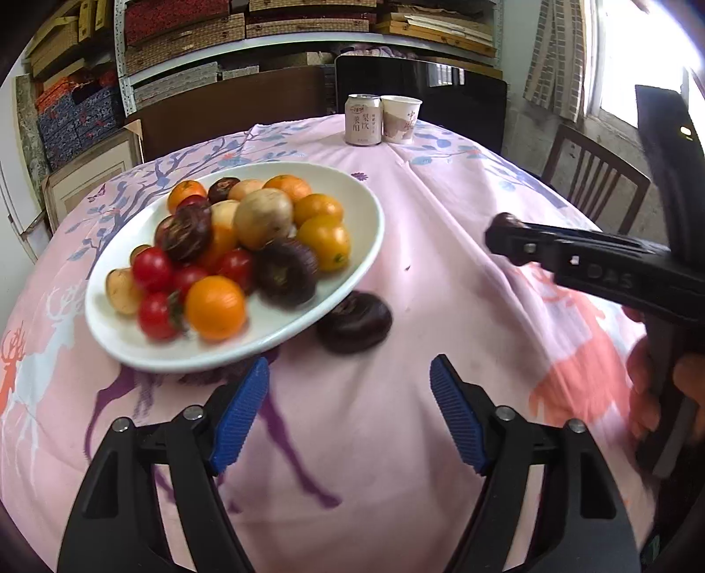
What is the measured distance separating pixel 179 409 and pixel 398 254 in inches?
7.69

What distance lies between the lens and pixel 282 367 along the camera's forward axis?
5.98 inches

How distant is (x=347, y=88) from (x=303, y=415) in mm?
1169

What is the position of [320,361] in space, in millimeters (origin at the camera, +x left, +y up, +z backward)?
(17, -42, -155)

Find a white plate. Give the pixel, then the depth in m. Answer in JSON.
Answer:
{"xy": [365, 246], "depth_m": 0.170}

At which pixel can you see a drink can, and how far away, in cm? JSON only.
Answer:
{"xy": [362, 120], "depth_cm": 38.2}

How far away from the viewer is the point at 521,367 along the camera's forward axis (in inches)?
5.30

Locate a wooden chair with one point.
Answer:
(590, 176)

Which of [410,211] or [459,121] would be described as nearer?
[410,211]

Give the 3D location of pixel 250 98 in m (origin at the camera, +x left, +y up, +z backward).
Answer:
(0.403, 0.787, -0.855)

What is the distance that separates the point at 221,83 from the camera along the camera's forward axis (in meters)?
0.77

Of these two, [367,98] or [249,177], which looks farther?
[367,98]

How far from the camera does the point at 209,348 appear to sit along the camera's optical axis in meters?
0.14

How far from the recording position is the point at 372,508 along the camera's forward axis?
97 mm

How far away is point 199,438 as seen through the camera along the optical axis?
6.3 cm

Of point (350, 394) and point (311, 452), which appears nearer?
point (311, 452)

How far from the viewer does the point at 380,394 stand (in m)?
0.14

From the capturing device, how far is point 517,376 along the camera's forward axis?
0.434 ft

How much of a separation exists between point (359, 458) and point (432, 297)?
11.8cm

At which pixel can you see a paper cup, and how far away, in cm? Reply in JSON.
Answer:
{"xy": [399, 119], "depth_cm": 38.9}

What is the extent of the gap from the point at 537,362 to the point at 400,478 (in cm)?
10.7
